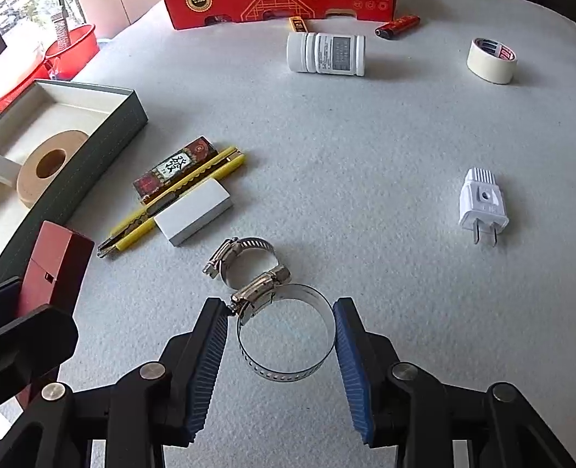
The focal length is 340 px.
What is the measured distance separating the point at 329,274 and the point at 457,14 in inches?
16.74

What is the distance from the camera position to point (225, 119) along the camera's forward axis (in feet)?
0.89

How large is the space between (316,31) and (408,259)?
0.29 metres

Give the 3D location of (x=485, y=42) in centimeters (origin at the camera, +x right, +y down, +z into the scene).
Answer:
(21.5, -20.4, 27.7)

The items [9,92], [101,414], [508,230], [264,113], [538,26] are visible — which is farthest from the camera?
[9,92]

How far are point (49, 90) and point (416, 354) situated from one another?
45.6 centimetres

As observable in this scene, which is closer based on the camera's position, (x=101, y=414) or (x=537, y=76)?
(x=101, y=414)

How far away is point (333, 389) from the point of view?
16.2 cm

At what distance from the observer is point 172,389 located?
7.4 centimetres

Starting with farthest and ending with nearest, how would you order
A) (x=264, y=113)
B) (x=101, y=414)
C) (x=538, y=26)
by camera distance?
(x=538, y=26), (x=264, y=113), (x=101, y=414)

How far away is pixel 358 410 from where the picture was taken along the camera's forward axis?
75mm

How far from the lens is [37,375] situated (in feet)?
0.24

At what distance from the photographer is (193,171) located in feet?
0.76

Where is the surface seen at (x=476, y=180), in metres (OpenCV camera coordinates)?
(0.127, -0.035, 0.200)

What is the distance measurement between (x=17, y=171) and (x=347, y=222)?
307 millimetres

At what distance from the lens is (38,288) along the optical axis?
92mm

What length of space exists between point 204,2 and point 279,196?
0.996 ft

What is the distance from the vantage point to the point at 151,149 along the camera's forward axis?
10.29 inches

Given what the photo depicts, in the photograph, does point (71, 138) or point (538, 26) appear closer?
point (71, 138)

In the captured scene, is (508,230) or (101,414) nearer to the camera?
(101,414)

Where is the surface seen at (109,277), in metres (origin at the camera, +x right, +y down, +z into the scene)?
(-0.120, 0.030, 0.204)

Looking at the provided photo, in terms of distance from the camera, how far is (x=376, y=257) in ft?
0.65

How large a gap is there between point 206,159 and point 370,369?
198mm
